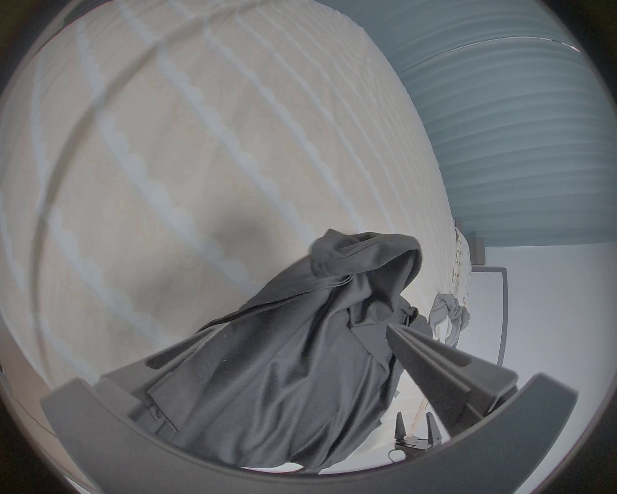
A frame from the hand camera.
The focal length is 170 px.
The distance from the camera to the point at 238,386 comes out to 10.7 cm.
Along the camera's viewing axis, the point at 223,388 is 10.0 cm out.
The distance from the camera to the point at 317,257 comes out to 16.6 cm.
